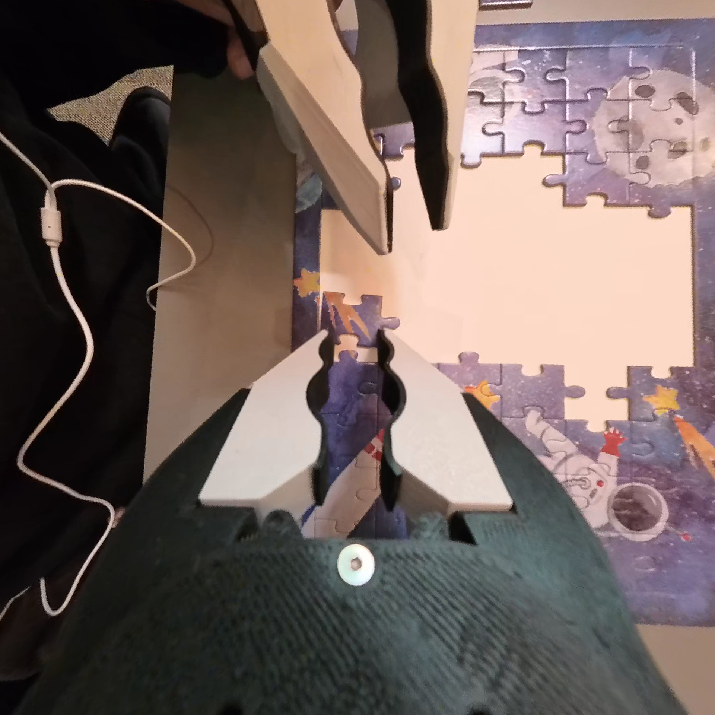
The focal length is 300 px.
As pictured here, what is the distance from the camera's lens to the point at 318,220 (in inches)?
6.34

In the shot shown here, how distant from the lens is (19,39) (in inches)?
6.07

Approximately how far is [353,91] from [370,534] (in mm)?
180

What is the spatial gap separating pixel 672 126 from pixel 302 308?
211mm

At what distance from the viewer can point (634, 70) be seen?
6.09 inches

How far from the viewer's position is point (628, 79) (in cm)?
15.5

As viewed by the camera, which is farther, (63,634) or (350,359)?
(63,634)

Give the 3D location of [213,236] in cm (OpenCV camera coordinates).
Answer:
(-7.8, -6.6, 16.4)

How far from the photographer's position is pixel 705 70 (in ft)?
0.50

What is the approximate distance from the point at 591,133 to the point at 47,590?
0.42m

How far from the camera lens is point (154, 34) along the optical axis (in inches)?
5.56

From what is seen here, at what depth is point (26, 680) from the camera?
240 mm

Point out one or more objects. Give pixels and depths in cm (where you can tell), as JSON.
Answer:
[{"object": "white cable", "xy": [63, 280]}, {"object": "part-built space puzzle", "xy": [557, 278], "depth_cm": 15.4}]

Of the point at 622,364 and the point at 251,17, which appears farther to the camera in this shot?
the point at 622,364

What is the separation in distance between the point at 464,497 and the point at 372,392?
0.09 m

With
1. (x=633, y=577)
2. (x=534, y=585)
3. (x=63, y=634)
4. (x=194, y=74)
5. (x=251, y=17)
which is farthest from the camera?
(x=63, y=634)

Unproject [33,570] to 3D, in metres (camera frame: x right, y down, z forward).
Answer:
(-0.201, 0.132, 0.186)

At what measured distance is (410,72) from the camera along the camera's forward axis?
96 millimetres
